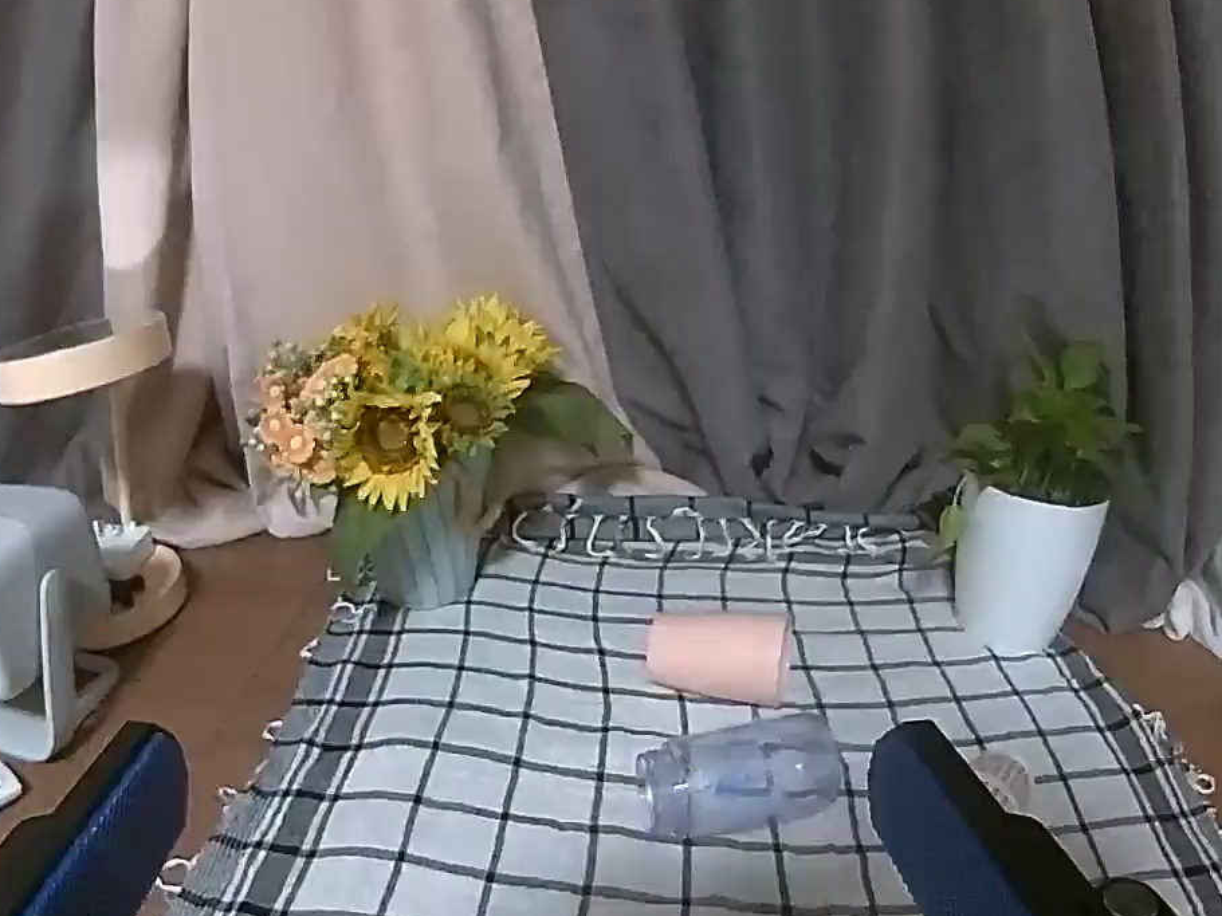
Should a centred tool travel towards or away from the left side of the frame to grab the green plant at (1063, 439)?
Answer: Away from.
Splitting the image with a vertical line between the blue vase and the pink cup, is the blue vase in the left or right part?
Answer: Left.
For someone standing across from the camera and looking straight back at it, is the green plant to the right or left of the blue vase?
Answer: Left.
